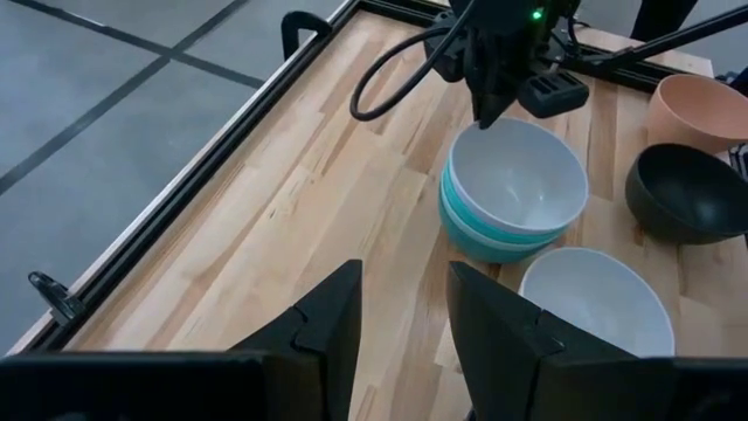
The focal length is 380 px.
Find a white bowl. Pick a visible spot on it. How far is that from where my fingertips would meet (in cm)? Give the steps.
Where the fingertips would meet: pixel (411, 280), depth ≈ 11.0 cm
White bowl: pixel (521, 186), depth ≈ 47.4 cm
Forward = object depth - fingertip depth = 47.4 - 11.0 = 36.4 cm
Right of the fingertips ≈ 17.2 cm
Down from the fingertips ≈ -5.3 cm
Straight-line distance = √(forward² + right² + down²) = √(36.4² + 17.2² + (-5.3)²) = 40.6 cm
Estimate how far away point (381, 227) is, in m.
0.502
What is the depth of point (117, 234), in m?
1.429
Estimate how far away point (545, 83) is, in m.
0.318
